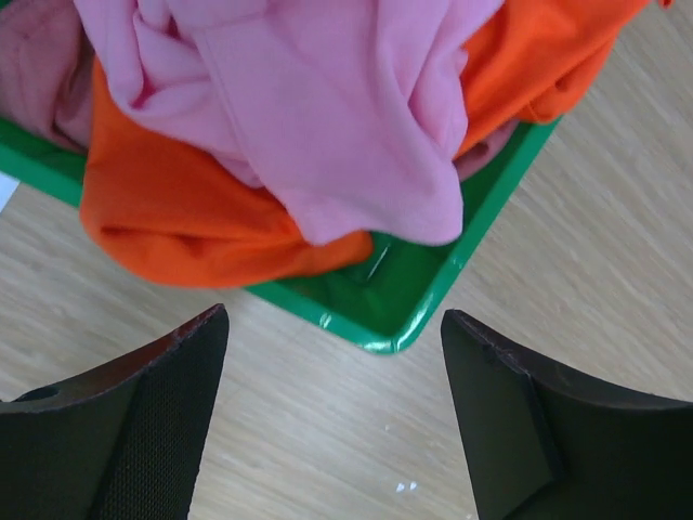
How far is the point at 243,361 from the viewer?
28.1 centimetres

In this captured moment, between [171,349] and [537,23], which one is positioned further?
[537,23]

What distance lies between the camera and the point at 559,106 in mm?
195

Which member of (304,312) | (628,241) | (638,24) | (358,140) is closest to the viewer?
(358,140)

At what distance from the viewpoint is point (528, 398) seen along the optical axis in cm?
8.2

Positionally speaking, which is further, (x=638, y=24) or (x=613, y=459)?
(x=638, y=24)

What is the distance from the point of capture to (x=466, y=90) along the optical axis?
7.75 inches

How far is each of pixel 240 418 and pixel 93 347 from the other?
0.105 meters

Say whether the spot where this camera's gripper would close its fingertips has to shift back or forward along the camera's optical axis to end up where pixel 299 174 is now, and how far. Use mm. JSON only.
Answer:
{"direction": "forward", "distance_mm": 33}

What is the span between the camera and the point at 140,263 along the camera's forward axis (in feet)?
0.560

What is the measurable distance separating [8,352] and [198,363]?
21.7 centimetres

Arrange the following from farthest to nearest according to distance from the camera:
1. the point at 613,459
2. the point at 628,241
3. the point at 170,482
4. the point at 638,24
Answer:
1. the point at 628,241
2. the point at 638,24
3. the point at 170,482
4. the point at 613,459

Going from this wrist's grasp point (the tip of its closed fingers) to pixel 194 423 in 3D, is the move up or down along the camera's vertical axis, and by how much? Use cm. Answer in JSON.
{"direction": "down", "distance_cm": 2.5}

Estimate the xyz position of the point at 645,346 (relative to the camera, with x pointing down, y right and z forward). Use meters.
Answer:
(0.066, 0.237, 0.334)

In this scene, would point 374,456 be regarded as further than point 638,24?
Yes

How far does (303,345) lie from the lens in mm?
285

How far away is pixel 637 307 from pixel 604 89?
164 millimetres

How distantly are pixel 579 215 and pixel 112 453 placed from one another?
304mm

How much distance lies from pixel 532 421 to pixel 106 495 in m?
0.077

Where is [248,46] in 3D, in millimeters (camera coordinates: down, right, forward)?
(-80, -37, 156)

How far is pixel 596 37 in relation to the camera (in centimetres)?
18.7

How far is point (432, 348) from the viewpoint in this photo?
0.302 meters

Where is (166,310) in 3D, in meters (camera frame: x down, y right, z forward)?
(0.030, -0.112, 0.263)

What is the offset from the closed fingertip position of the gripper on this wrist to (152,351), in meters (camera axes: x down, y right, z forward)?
(0.003, -0.043, -0.050)

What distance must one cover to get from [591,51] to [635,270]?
0.190 meters

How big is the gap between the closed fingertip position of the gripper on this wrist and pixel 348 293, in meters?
0.100

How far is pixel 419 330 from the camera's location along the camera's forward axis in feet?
0.742
